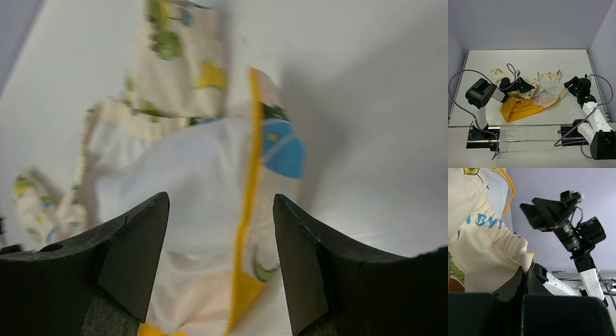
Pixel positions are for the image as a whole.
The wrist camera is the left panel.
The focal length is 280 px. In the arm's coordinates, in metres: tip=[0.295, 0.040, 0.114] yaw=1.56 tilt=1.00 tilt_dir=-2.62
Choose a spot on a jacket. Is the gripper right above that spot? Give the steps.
Jacket: pixel (195, 168)
Going straight down, the gripper lands at: (263, 191)
Offset right in the picture ≈ -0.047 m
Offset up in the picture ≈ 0.013 m
Picture right, in the arm's axes = (cos(yaw), sin(yaw)) = (cos(1.56), sin(1.56)) = (0.011, 1.000)
Picture up, in the arm's axes = (-sin(yaw), cos(yaw)) = (-1.000, 0.011)
Move = offset right * picture right + offset up * picture up = -0.047 * (0.011, 1.000) + 0.013 * (-1.000, 0.011) = (-0.014, -0.047) m
New position = tip + move = (0.295, 0.040) + (-0.014, -0.047) = (0.281, -0.007) m
Length of the move = sqrt((-0.014)^2 + (-0.047)^2) = 0.049 m
Lined up (within 0.02 m)? 0.049 >= 0.02, so no
